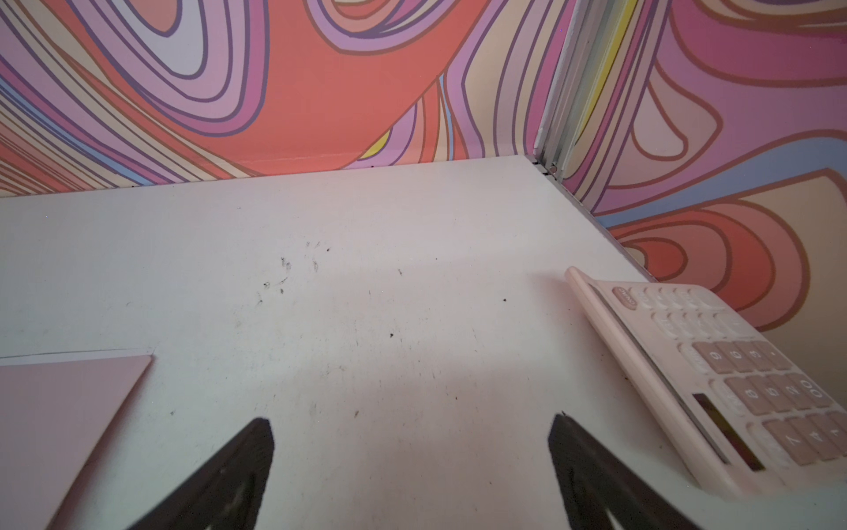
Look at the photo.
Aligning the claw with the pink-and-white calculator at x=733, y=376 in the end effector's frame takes 182 millimeters right and 38 millimeters down.
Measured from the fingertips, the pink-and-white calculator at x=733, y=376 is 195 millimeters away.
